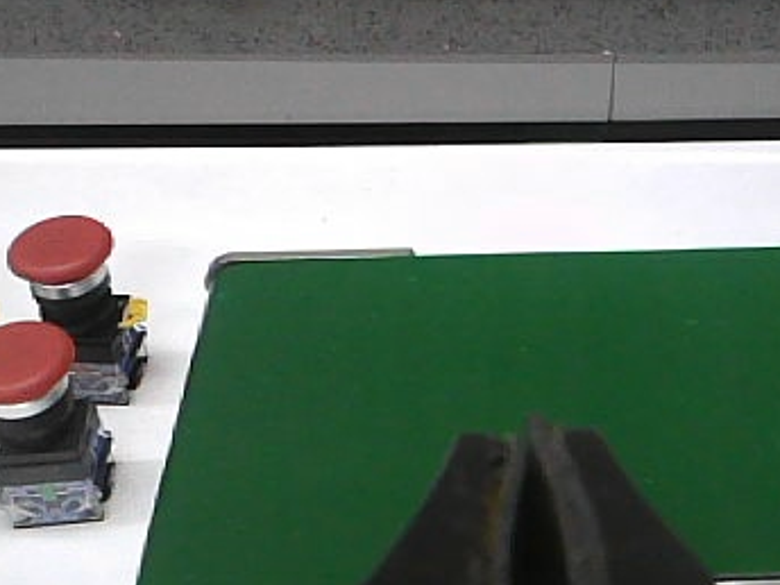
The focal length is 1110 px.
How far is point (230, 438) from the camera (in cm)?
36.5
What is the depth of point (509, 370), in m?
0.390
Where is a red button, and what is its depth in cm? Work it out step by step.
Position in the image: (66, 248)
Opposite edges: (10, 250), (109, 250)
Span in the image = 109 - 10 = 99 px
Real span ≈ 3.6 cm
Distance from the camera = focal length · real span / span in the image = 1110 · 3.6 / 99 = 40.4 cm
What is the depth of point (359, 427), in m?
0.370
